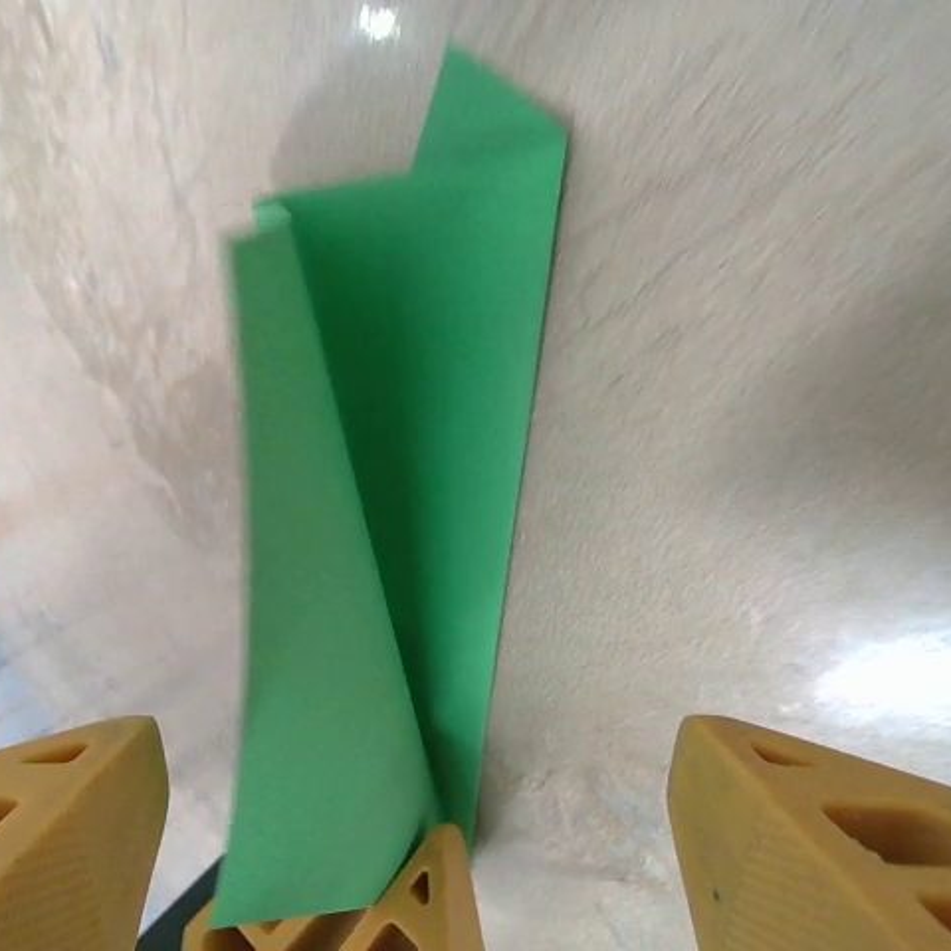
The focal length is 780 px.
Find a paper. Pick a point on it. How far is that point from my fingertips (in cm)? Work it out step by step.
Where the fingertips would meet: pixel (419, 752), depth ≈ 9.4 cm
Paper: pixel (389, 296), depth ≈ 13.9 cm
Ahead = object depth − fingertip depth = 13.9 − 9.4 = 4.5 cm
Right of the fingertips ≈ -0.5 cm
Down from the fingertips ≈ -6.5 cm
Straight-line distance = √(ahead² + right² + down²) = √(4.5² + (-0.5)² + (-6.5)²) = 7.9 cm
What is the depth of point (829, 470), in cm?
10.4
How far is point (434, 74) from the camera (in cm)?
11.9
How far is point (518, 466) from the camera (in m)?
0.142
